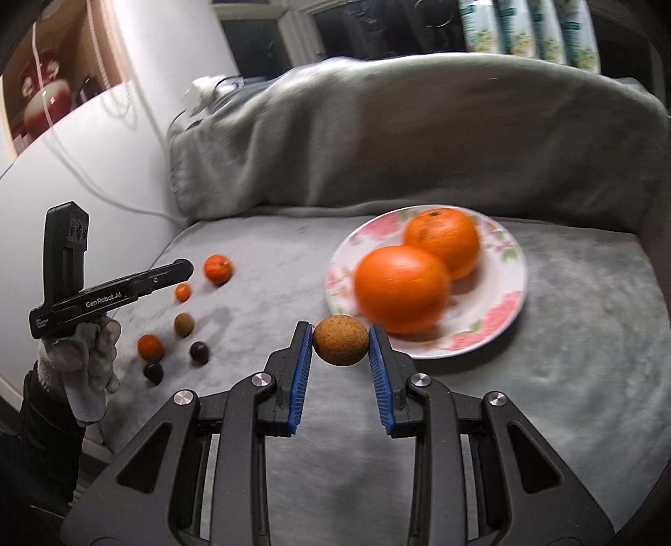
1. Set the gripper width for the orange at [401, 285]: how wide is it?
[1] 6.9 cm [2] 11.0 cm [3] 4.3 cm [4] 17.6 cm
1
2. How far off is the grey plush cover at [504, 135] from whoever took this picture?
[1] 33.5 cm [2] 20.8 cm [3] 54.0 cm
2
3. how far away is the small tan-brown oval fruit at [341, 338] from the camera in this shot
[1] 3.2 cm [2] 21.2 cm [3] 11.3 cm [4] 6.0 cm
3
